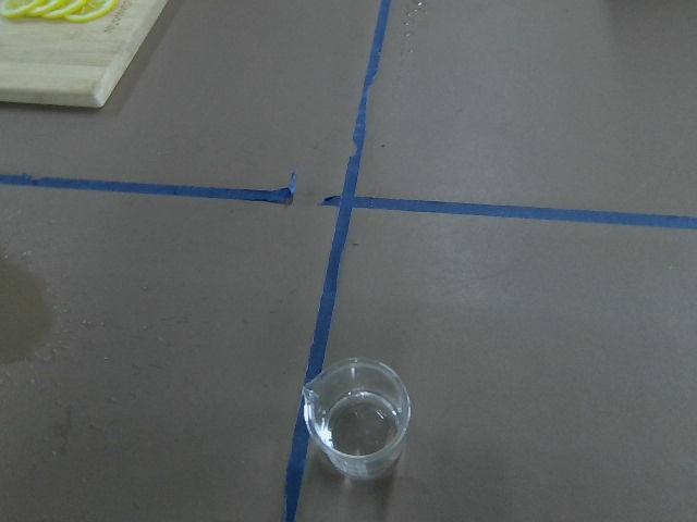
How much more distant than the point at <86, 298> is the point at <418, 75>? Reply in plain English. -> The gap is 94mm.
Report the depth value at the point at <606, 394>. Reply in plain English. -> 294mm.
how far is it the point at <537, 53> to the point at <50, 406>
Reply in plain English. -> 470mm
